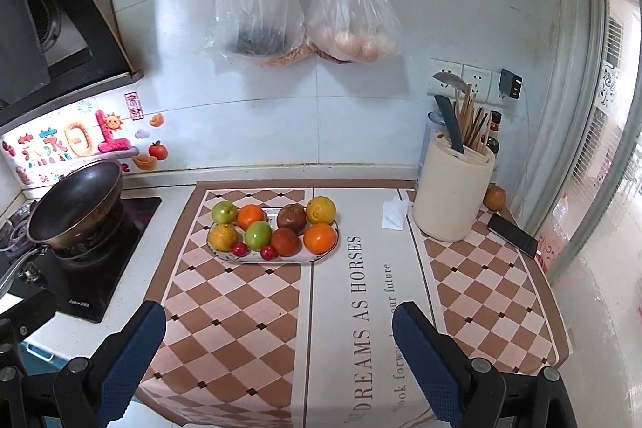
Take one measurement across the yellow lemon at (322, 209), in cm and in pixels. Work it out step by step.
True span: about 6.1 cm
Edges: (305, 210), (336, 209)
Span in pixels = sqrt((336 - 305)^2 + (210 - 209)^2) = 31 px
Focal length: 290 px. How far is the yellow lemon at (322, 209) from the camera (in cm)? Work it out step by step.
Distance from the camera = focal length * true span / span in pixels = 290 * 6.1 / 31 = 57.1 cm
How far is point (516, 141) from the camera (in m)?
0.59
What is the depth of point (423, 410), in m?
0.38
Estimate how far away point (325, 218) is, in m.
0.57
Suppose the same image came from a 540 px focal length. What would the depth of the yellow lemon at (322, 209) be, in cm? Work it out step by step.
Distance from the camera = focal length * true span / span in pixels = 540 * 6.1 / 31 = 106.3 cm
